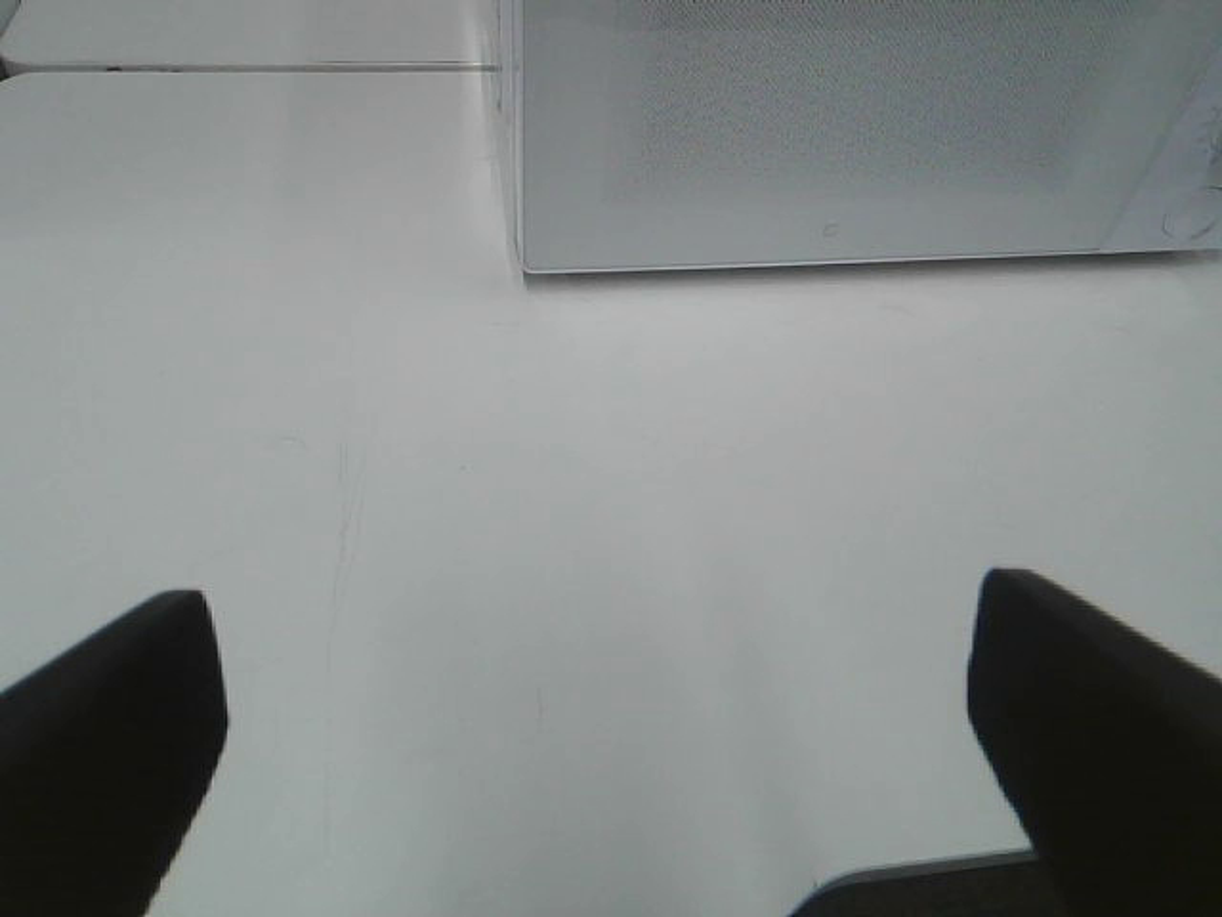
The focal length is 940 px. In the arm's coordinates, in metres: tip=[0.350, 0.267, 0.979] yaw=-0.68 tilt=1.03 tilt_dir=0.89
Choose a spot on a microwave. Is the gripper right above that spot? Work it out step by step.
Microwave: at (841, 134)
Going straight down, the gripper lands: below the image
Gap right in the image ≈ 0.122 m
Gap up in the image ≈ 0.358 m
Image right, in the arm's axes = (cos(yaw), sin(yaw)) = (cos(-0.68), sin(-0.68)) = (0.778, -0.629)
Image up, in the arm's axes = (-sin(yaw), cos(yaw)) = (0.629, 0.778)
Move = gap right · image right + gap up · image up = 0.122 · (0.778, -0.629) + 0.358 · (0.629, 0.778) = (0.320, 0.202) m
Target = tip + move = (0.350, 0.267) + (0.320, 0.202) = (0.670, 0.469) m
Distance to move = √(0.320² + 0.202²) = 0.378 m
Lined up (within 0.02 m)? 0.378 ≥ 0.02, so no
